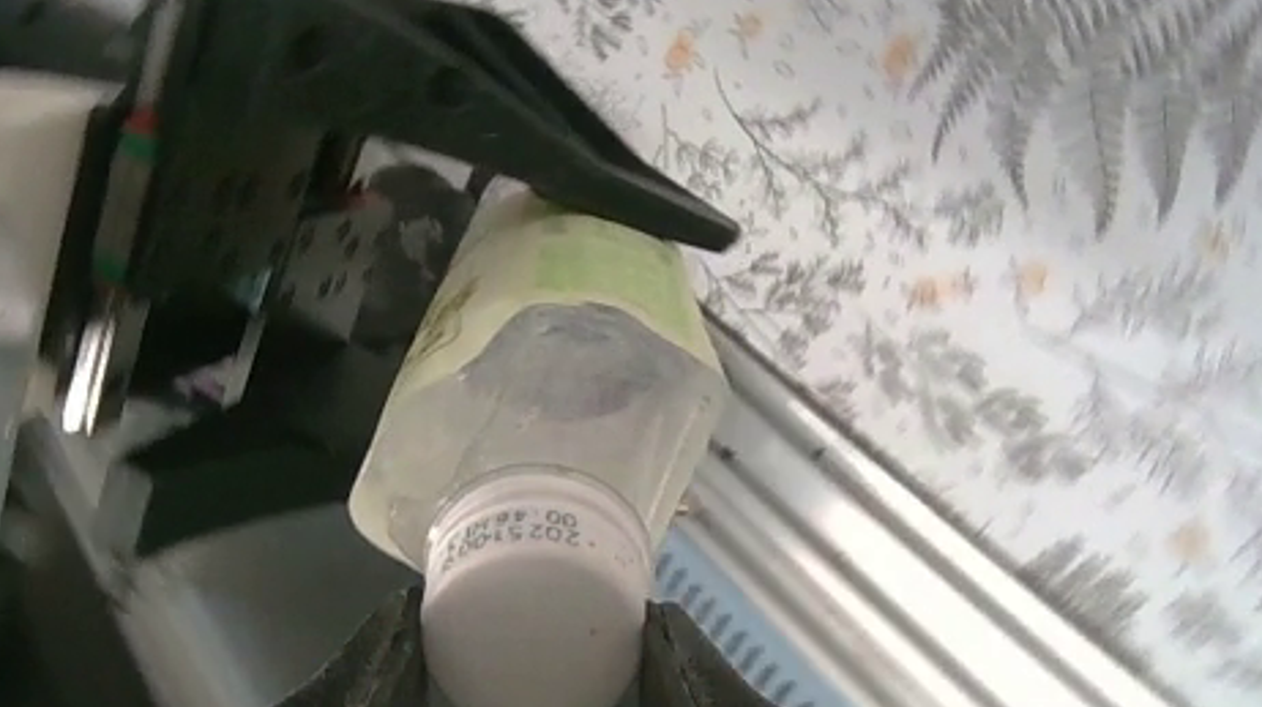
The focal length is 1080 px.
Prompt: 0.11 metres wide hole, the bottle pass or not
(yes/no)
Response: Yes.

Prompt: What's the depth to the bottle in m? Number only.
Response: 0.168

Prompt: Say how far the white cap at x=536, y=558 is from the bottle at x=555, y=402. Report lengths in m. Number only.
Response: 0.043

